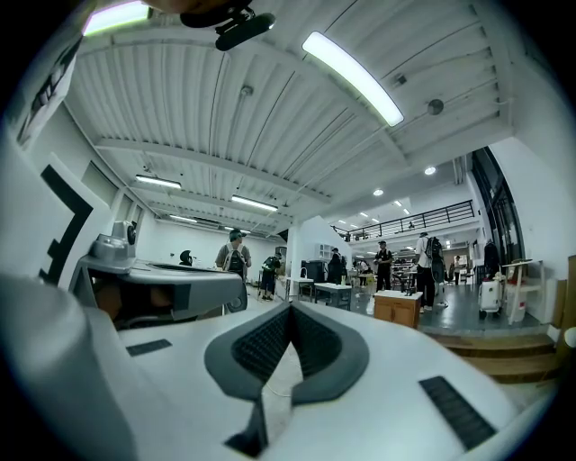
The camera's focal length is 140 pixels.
(1) What is the Euclidean distance between the surface at (334, 269) and the surface at (277, 202)?
Solution: 8.6 feet
(2) which one is more distant the surface at (334, 269) or the surface at (244, 187)
Solution: the surface at (334, 269)
(3) Which is nearest the camera out of the surface at (277, 202) and the surface at (363, 169)?
Solution: the surface at (363, 169)
(4) The surface at (217, 182) and the surface at (290, 179): distance?
Solution: 5.7 feet
(5) Kindly provide the distance between the surface at (244, 187) and the surface at (363, 169).
Solution: 8.6 feet
(6) Does the surface at (190, 222) fall at a range of less than 11 feet from the camera? Answer yes or no.
Solution: no
(7) Find the depth of the surface at (217, 182).
Solution: 9.4 feet
